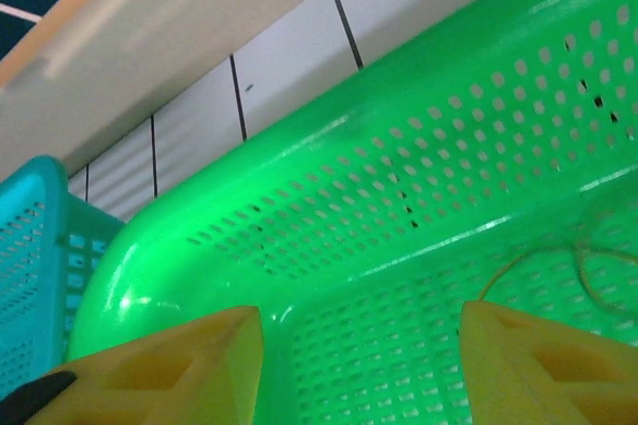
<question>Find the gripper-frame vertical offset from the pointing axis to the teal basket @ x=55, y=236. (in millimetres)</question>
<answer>You'd move 49 mm down.</answer>
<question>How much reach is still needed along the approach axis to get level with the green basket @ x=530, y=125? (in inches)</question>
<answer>Still 2.9 in.</answer>
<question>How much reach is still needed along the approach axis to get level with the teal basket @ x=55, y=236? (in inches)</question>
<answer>Still 4.0 in.</answer>
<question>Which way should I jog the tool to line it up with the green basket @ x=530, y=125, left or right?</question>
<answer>The answer is right.</answer>
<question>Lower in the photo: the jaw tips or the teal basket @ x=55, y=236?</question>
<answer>The jaw tips are lower in the photo.</answer>
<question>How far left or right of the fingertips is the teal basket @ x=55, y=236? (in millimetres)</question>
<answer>144 mm to the left, more or less.</answer>
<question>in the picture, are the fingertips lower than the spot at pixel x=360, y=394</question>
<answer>No.</answer>
